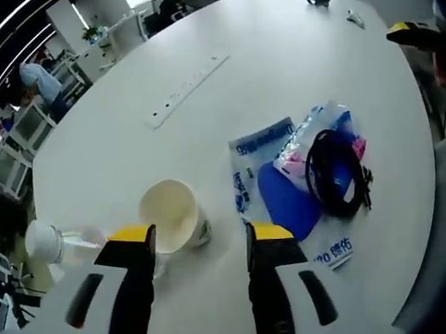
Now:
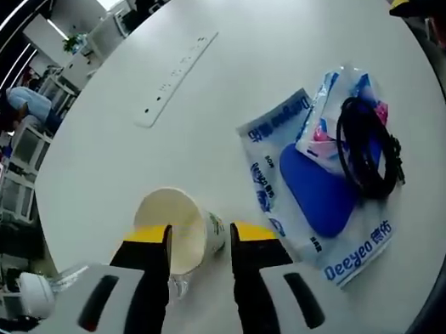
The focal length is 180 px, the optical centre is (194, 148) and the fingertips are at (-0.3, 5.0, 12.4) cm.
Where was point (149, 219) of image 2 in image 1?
[152, 207]
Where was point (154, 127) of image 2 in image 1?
[158, 130]
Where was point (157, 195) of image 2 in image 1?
[163, 185]
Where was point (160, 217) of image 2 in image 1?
[160, 206]
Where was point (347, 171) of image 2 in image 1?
[312, 190]
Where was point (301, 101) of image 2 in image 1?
[286, 127]
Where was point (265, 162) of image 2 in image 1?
[246, 173]
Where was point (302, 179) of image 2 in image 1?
[274, 191]
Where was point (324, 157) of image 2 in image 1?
[296, 176]
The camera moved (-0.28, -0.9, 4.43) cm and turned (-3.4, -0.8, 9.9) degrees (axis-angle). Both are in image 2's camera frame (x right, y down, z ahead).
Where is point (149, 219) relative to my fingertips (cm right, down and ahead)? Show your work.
Match in image 1: (152, 207)
Lens distortion: too large to triangulate
Depth ≈ 15.0 cm
Right of the camera ≈ -4.0 cm
Down from the camera ≈ 6.4 cm
From the fingertips = (right, down, depth) − fingertips = (-4.0, 6.4, 15.0) − (-0.3, 5.0, 12.4) = (-3.7, 1.4, 2.6) cm
Would the fingertips close on that exact spot? no
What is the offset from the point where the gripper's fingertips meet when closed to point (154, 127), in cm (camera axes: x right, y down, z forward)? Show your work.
Match in image 1: (158, 130)
Lens distortion: small
With the camera's turn undone = (158, 130) rotated by (3.4, 0.8, -9.9) degrees = (157, 126)
Parallax in x = 157 − 154 = 3 px, too small to triangulate
Depth ≈ 31.4 cm
Right of the camera ≈ -7.2 cm
Down from the camera ≈ -3.8 cm
From the fingertips = (right, down, depth) − fingertips = (-7.2, -3.8, 31.4) − (-0.3, 5.0, 12.4) = (-6.9, -8.8, 19.0) cm
Would the fingertips close on that exact spot? no
